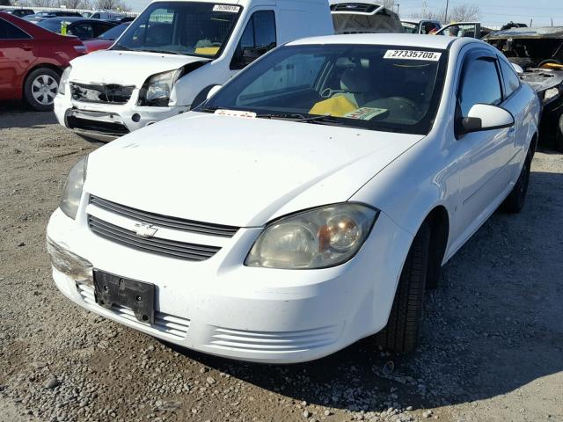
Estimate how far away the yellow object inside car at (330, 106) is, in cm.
347.7
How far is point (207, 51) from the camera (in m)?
6.44
